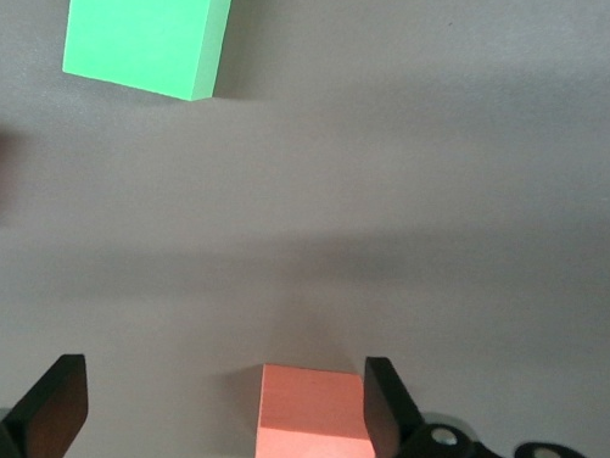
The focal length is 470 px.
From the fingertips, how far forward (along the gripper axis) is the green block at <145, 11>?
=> 5.1 centimeters
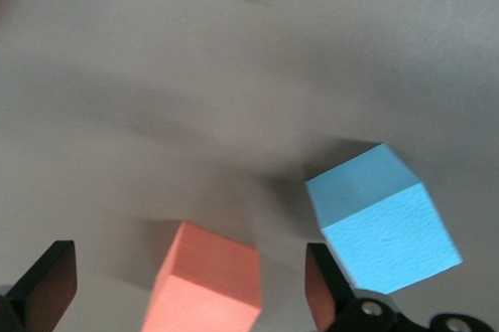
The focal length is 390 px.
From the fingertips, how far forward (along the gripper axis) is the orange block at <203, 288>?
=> 7.5 centimeters
